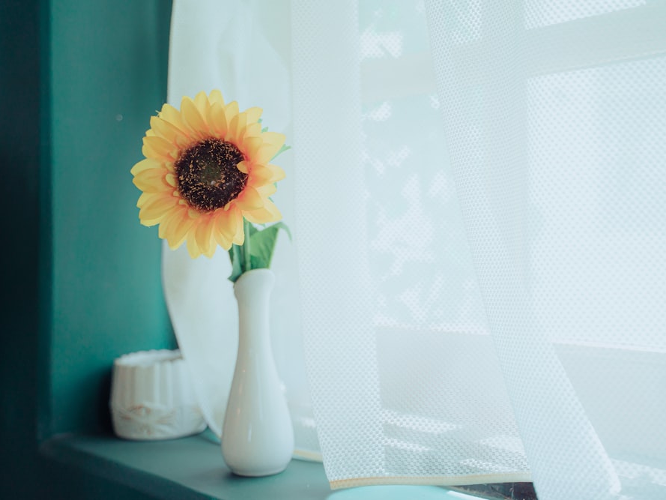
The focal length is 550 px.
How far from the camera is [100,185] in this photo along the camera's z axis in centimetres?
103

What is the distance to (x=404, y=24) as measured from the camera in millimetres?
717

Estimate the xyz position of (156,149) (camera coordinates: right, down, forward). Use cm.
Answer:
(-22, -13, 70)

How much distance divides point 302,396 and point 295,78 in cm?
47

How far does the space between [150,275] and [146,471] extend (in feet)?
1.32

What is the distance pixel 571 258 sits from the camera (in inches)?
22.4

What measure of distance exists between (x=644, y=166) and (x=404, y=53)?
0.33 meters

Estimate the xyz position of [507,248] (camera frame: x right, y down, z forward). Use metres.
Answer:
(0.18, 0.00, 0.57)

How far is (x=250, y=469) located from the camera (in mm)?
758

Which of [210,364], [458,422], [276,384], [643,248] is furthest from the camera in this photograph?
[210,364]

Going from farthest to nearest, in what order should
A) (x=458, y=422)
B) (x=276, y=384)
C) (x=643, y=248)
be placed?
(x=276, y=384), (x=458, y=422), (x=643, y=248)

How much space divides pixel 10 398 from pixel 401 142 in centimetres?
88

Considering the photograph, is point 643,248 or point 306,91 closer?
point 643,248

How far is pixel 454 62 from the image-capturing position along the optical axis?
1.98 feet

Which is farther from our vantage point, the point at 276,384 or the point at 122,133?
the point at 122,133

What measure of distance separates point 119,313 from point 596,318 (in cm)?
84

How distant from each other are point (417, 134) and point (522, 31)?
181 millimetres

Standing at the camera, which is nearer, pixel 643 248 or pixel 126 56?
pixel 643 248

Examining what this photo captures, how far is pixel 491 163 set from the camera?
58 centimetres

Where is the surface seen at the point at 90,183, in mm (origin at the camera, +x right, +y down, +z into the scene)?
(-446, -123, 1022)

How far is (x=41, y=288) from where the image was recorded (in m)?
0.99

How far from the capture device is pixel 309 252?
71 centimetres

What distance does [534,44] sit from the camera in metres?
0.57
